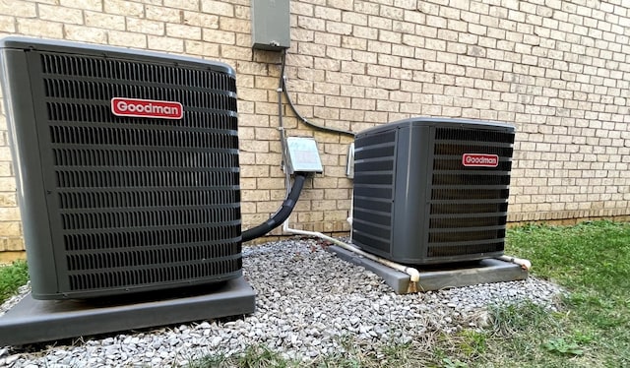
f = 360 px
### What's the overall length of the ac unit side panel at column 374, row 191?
2.3 feet

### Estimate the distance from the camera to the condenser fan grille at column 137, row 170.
4.4 feet

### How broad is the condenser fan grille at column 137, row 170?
2.4 feet

